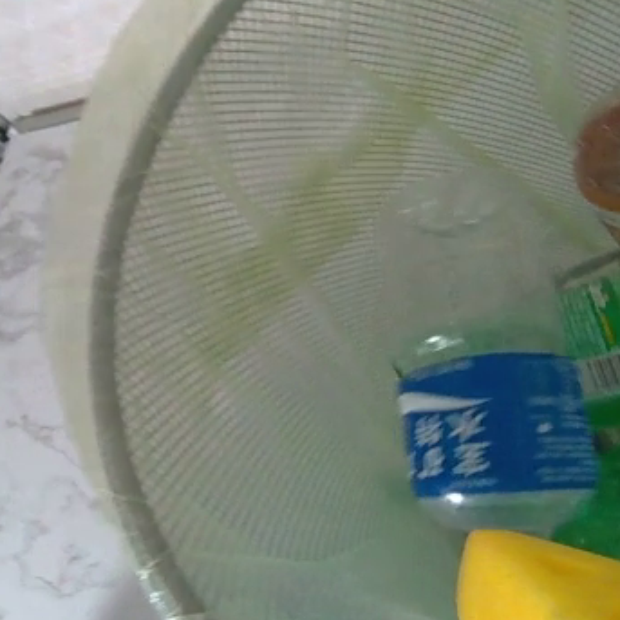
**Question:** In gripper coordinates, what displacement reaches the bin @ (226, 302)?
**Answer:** The hand-frame displacement from the fingertips to the bin @ (226, 302) is 0.4 centimeters to the right, 3.8 centimeters down and 15.8 centimeters forward.

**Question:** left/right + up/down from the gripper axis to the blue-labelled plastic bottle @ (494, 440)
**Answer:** Move 9.5 centimeters to the right and 7.5 centimeters down.

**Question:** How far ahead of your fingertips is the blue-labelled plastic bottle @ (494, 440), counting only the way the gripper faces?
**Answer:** Close to 12.9 centimeters.

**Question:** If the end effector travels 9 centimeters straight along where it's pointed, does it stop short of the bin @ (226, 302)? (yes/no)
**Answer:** yes

